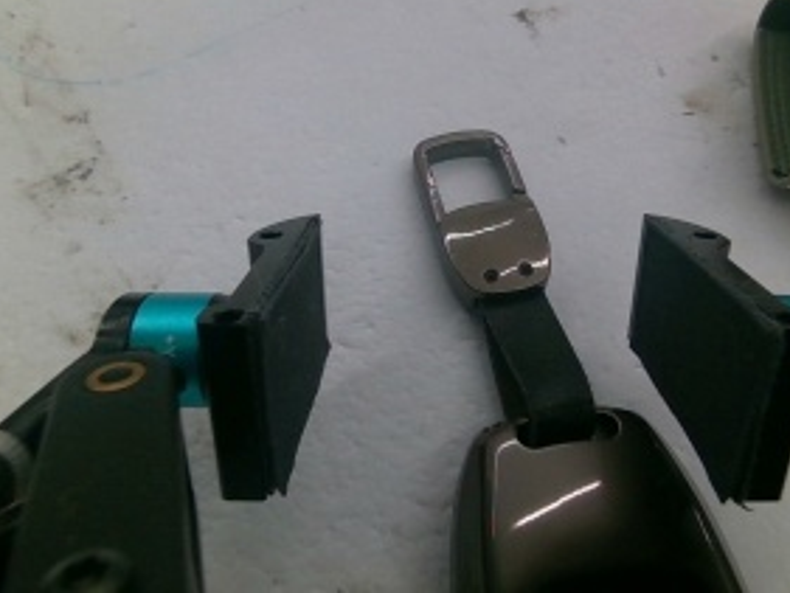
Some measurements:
If the photo is trimmed a little at a time from the top, which of the metal clasp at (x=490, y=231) or the dark glossy key fob gets cut off first? the metal clasp
Ranked by vertical place in the image, with rank 1 nearest the top edge, which of the dark glossy key fob or the metal clasp has the higher-numbered rank? the dark glossy key fob
